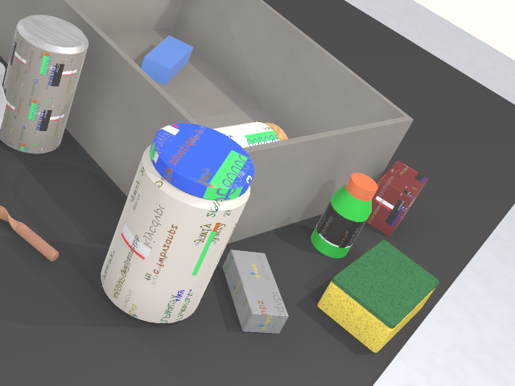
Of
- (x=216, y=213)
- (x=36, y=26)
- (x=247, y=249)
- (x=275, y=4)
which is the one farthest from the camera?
(x=275, y=4)

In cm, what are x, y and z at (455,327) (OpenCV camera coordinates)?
(62.8, 42.8, 244.3)

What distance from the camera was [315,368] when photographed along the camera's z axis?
2.197ft

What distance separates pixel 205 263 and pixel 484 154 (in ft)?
2.29

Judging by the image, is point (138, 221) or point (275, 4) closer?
point (138, 221)

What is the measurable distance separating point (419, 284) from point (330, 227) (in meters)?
0.11

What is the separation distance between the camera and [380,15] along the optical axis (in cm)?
469.8

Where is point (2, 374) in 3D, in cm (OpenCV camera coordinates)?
(-18.1, 12.9, 54.6)

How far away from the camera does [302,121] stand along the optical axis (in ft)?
3.19

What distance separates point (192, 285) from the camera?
0.62m

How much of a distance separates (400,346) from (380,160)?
23.5cm

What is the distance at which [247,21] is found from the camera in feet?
3.30

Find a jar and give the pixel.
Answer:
(176,222)

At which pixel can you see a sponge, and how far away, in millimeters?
(377, 294), 720 millimeters

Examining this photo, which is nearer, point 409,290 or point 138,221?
point 138,221

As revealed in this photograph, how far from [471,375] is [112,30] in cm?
168.6

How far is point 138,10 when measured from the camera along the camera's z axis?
1.04 meters

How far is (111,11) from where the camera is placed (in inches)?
39.62

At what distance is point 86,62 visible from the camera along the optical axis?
76.9 centimetres
